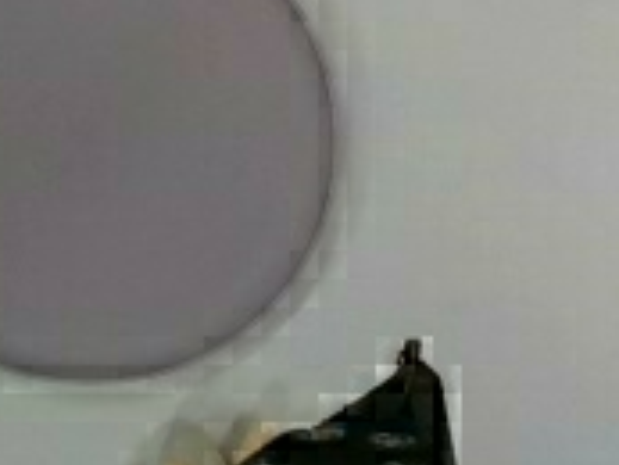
the lilac plate seen at x=84, y=126 distance from viewpoint (millimetres): 525
range to the spot at pixel x=12, y=377 (millimetres): 558
the spot at pixel x=62, y=395 range from camera (millimetres): 557
distance from camera to the spot at pixel x=506, y=194 (millimetres): 542
the spot at pixel x=431, y=194 z distance from camera (millimetres): 542
the spot at pixel x=223, y=330 distance from lens (millimetres): 532
